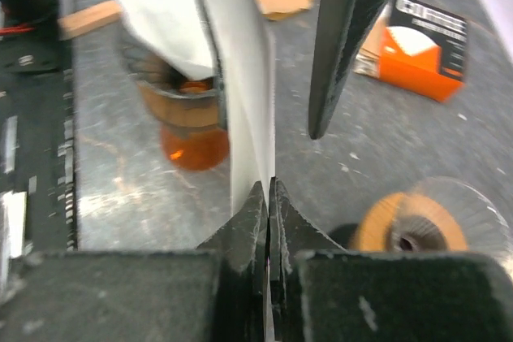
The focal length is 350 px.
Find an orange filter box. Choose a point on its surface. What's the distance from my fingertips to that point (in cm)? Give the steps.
Where the fingertips would meet: at (269, 187), depth: about 15.0 cm
Orange filter box: at (412, 54), depth: about 50.5 cm
Ahead = object depth - fingertip depth = 50.5 - 15.0 = 35.5 cm
Right of the fingertips: about 20.3 cm
Down from the fingertips: about -15.3 cm
Distance = sqrt(ahead^2 + right^2 + down^2) = sqrt(35.5^2 + 20.3^2 + (-15.3)^2) = 43.7 cm
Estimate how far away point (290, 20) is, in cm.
55.7
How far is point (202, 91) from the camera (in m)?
0.279
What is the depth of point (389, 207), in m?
0.309
